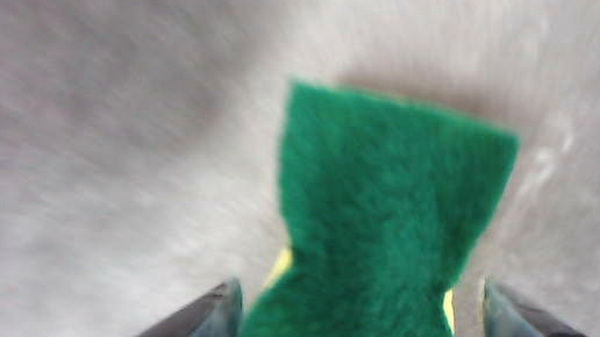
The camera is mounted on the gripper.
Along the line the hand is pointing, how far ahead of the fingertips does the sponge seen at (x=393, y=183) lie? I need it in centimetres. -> I'd say 1.9 centimetres.
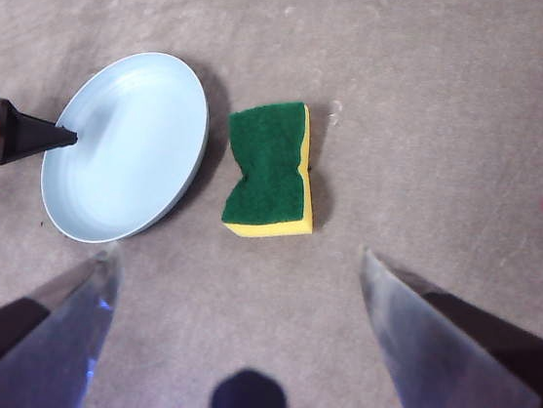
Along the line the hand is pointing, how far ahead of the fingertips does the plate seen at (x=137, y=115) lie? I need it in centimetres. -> I'd say 33.5 centimetres.
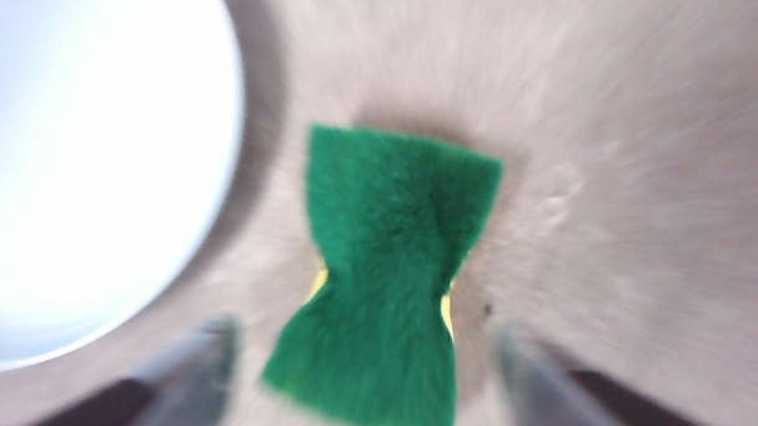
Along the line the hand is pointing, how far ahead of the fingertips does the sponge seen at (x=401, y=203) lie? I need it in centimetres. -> I'd say 5.6 centimetres.
